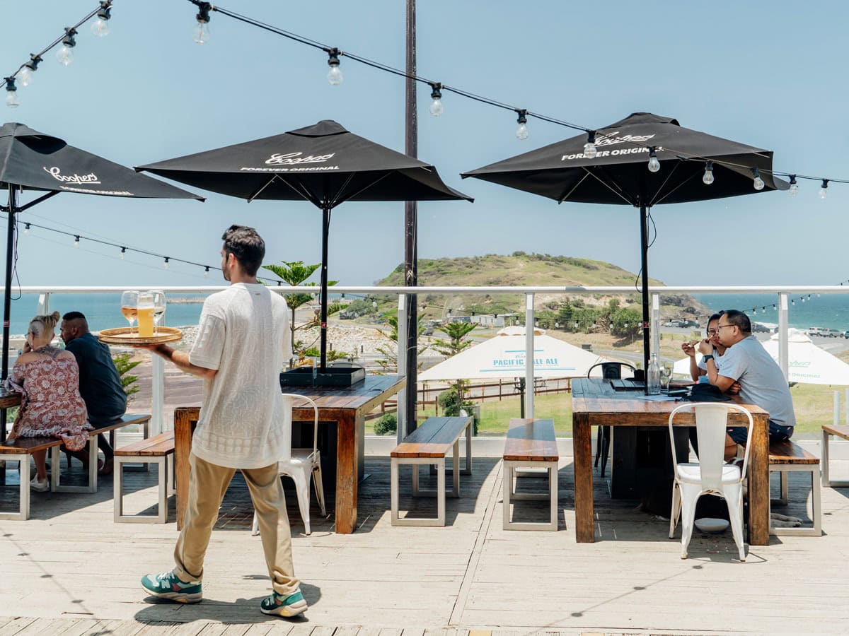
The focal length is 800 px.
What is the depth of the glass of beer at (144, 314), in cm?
274.2
